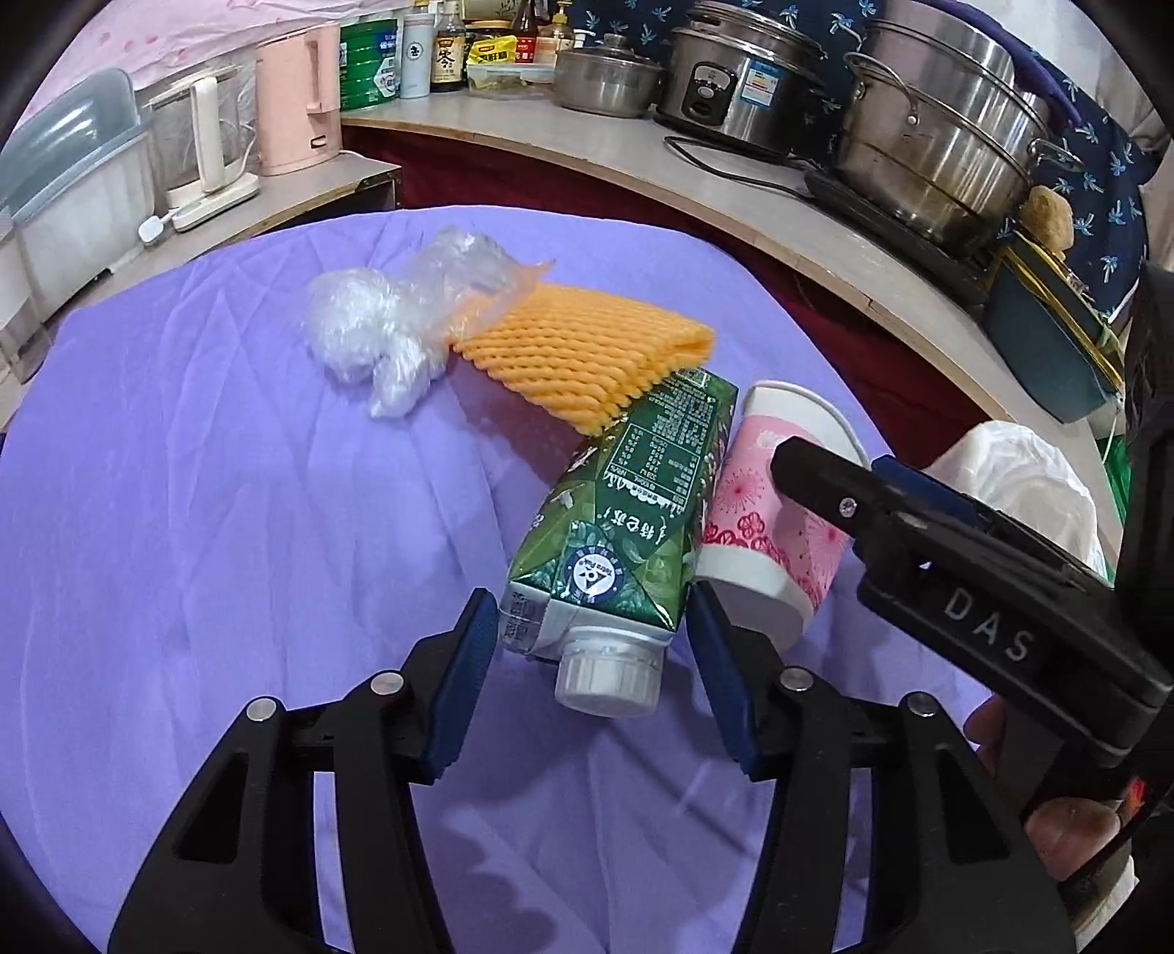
(1) Does the green drink carton located at (624, 514) measure wider than 6 centimetres across?
Solution: No
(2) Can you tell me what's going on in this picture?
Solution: A black gripper reaches toward a green drink carton lying on a purple cloth beside a pink and white paper cup, an orange foam net and some crumpled clear plastic, with kitchen appliances and pots on counters behind.
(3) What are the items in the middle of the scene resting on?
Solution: They are resting on a surface covered with a purple cloth.
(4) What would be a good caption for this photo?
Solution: A gripper closes in on a drink carton among discarded packaging.
